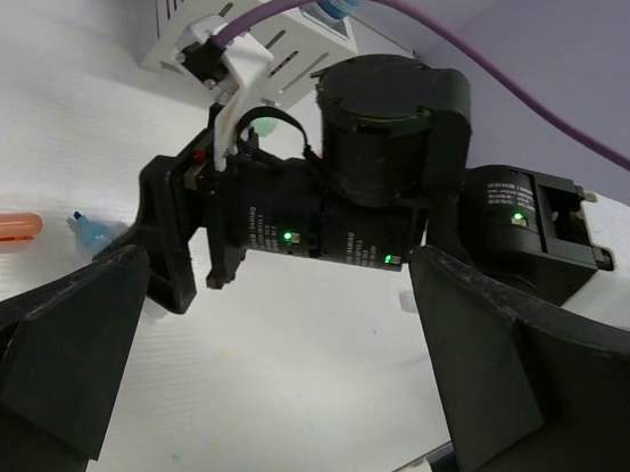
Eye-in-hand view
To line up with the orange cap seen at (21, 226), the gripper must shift left.
